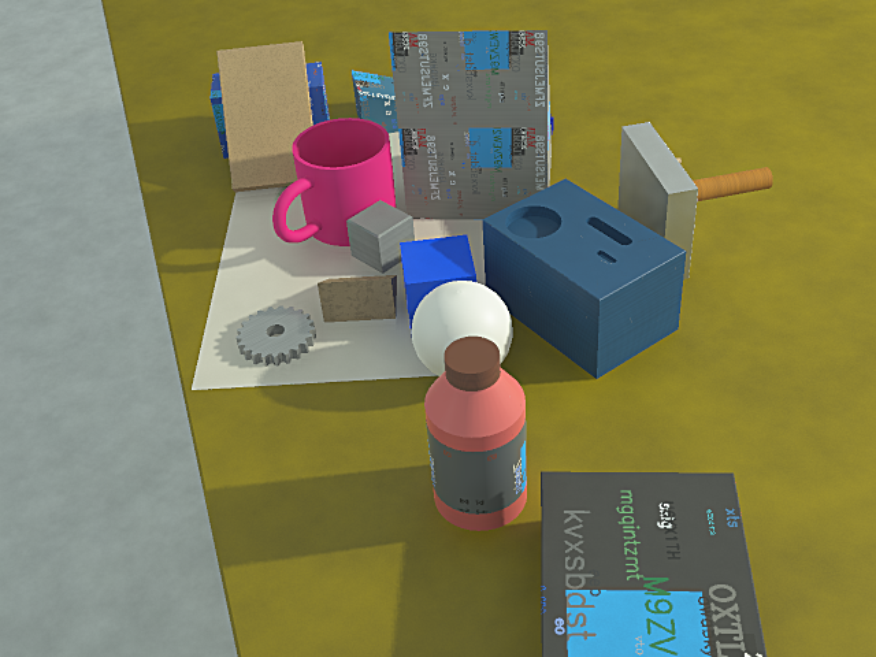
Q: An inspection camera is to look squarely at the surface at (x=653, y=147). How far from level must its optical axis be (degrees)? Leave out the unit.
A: 90
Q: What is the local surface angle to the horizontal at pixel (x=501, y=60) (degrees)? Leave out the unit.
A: 90
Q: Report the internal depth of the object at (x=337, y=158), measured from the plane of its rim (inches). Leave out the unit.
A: 2.5
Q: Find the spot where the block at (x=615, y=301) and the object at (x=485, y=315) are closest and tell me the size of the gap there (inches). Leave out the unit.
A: 1.1
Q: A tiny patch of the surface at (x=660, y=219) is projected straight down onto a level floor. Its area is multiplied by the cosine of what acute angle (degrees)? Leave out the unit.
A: 89
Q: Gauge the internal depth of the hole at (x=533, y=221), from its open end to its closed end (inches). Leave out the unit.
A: 0.3
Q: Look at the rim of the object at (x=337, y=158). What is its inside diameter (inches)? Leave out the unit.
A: 2.7
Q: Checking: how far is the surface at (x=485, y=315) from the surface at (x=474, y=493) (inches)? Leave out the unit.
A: 5.0
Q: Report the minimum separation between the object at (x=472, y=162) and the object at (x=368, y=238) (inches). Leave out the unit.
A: 1.1
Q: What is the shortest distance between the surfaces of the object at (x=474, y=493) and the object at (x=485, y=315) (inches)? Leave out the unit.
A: 2.0
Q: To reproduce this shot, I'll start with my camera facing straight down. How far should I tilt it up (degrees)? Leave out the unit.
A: 49
